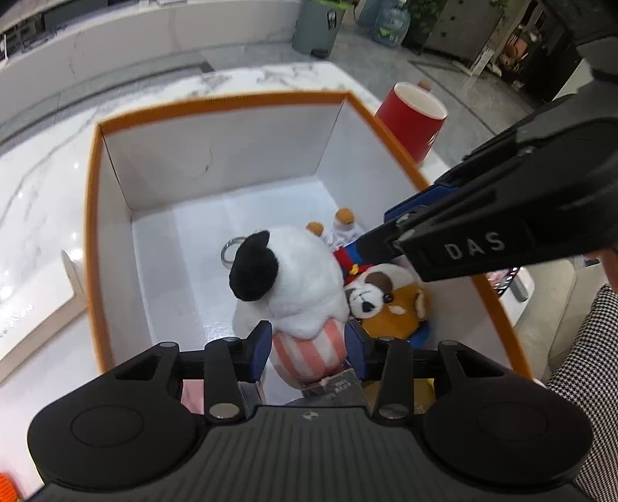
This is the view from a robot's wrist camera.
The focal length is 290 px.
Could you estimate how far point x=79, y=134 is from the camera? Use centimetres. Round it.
25 centimetres from the camera.
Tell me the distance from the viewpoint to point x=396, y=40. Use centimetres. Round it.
Depth: 170 centimetres.
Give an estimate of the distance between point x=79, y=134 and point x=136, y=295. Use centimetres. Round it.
About 25 centimetres apart.
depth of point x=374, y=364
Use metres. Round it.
Maybe 0.10 metres.
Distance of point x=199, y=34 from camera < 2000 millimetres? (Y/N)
Y
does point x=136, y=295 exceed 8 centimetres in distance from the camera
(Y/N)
Y
